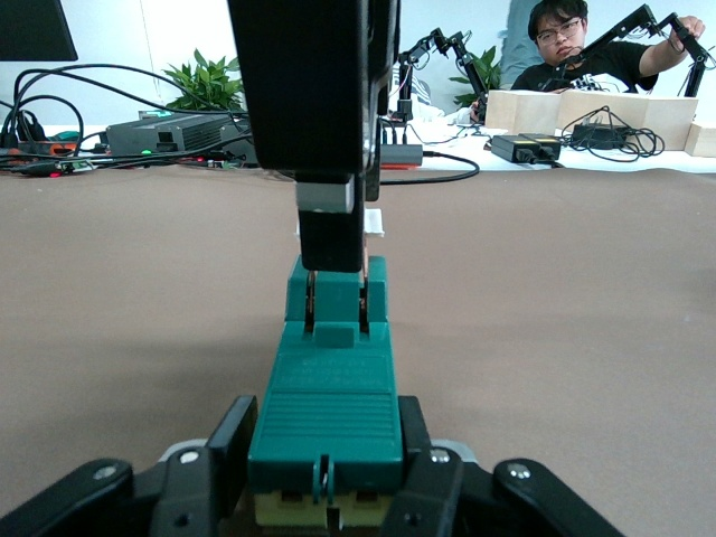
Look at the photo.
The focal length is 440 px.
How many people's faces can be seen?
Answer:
Just one.
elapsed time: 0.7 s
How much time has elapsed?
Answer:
0.7 s
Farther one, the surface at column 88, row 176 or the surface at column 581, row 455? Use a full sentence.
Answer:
Of the surface at column 88, row 176 and the surface at column 581, row 455, the more remote from the camera is the surface at column 88, row 176.
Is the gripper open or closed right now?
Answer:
The gripper looks partly open, with its black fingers on either side of the teal object.
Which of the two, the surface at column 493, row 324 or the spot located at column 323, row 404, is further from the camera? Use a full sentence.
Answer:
Between the surface at column 493, row 324 and the spot located at column 323, row 404, the object deeper in the scene is the surface at column 493, row 324.
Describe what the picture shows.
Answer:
A teal plastic device sits between black gripper fingers over a brown surface, with cables, plants, small robot arms and a person wearing glasses in the background.
